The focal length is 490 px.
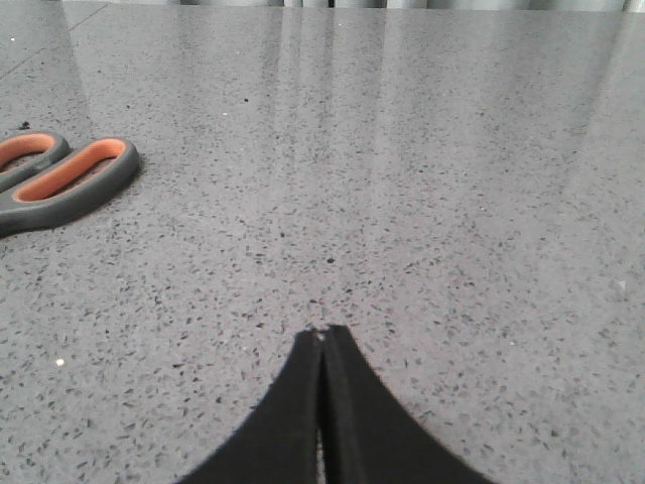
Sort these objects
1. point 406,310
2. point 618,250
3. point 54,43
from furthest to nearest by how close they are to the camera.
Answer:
point 54,43 → point 618,250 → point 406,310

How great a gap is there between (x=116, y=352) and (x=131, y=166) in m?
0.116

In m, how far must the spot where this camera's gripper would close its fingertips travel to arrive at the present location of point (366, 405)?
0.038

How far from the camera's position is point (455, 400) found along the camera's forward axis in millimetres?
153

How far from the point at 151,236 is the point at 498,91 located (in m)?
0.262

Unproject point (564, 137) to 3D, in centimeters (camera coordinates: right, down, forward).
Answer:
(14.2, -5.6, 29.6)

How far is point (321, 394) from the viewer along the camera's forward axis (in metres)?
0.089

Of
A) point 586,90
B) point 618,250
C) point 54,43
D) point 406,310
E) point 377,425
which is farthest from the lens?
point 54,43

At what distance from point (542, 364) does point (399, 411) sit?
106mm

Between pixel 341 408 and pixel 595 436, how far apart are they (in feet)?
0.341

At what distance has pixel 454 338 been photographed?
172 mm

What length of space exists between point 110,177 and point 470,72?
27.7 centimetres

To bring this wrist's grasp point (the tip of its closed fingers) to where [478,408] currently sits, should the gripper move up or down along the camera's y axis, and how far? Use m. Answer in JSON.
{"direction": "down", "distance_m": 0.022}

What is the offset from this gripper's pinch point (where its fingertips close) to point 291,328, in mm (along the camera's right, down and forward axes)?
(-13, 2, 58)

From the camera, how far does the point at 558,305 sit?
186 mm

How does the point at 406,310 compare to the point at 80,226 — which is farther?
the point at 80,226

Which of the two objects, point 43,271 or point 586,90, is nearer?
point 43,271

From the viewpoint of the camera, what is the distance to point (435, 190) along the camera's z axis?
24.7cm

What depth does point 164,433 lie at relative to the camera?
0.470 ft

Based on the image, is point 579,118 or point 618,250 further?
point 579,118

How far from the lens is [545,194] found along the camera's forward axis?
0.247 m

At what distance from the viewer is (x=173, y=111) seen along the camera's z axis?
1.046ft

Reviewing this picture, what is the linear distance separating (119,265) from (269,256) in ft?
0.197

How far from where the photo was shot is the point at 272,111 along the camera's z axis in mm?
320

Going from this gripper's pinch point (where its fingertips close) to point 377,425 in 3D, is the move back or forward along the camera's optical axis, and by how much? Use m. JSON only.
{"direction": "back", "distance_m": 0.043}

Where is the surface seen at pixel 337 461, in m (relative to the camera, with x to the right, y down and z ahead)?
(0.002, 0.036, 0.078)

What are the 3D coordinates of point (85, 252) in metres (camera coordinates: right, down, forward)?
(-0.100, 0.009, 0.206)
